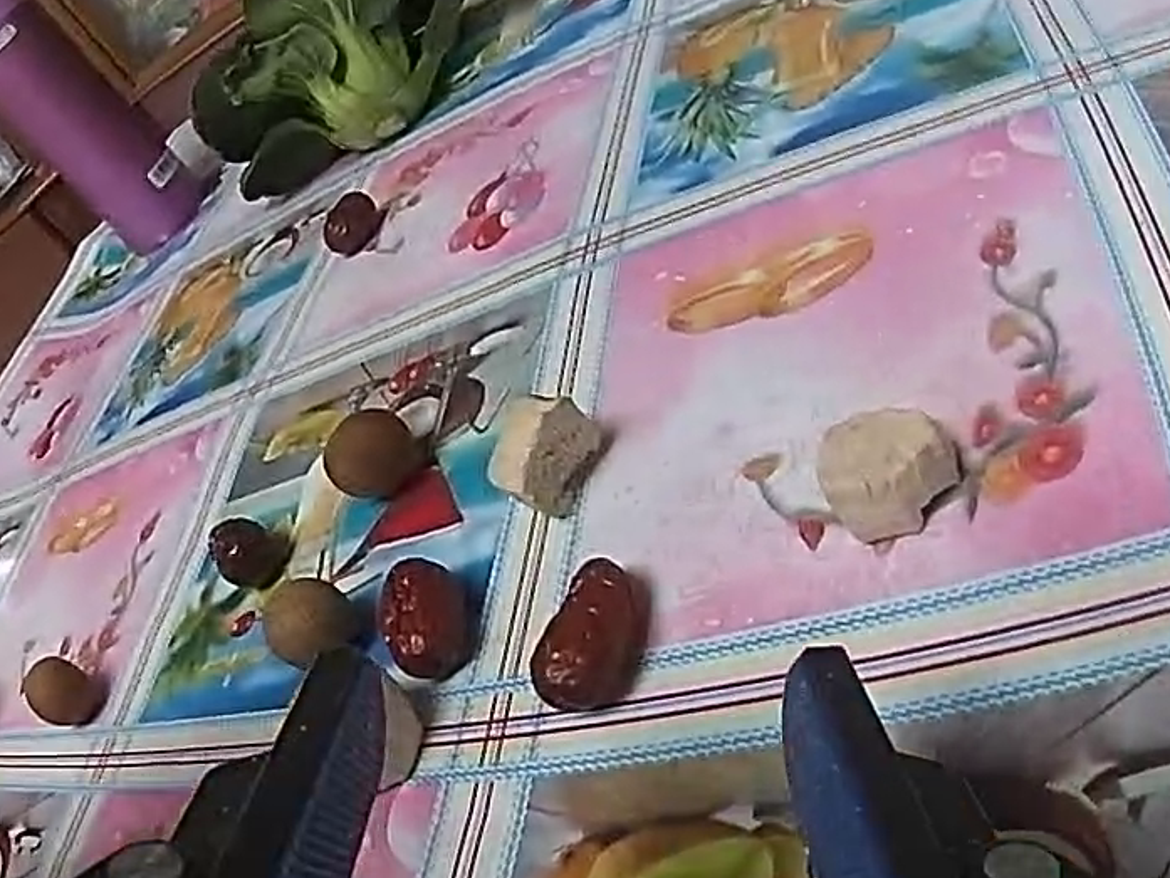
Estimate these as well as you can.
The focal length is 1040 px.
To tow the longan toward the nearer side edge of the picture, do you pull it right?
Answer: No.
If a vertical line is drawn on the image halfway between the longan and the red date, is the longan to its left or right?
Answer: Left.
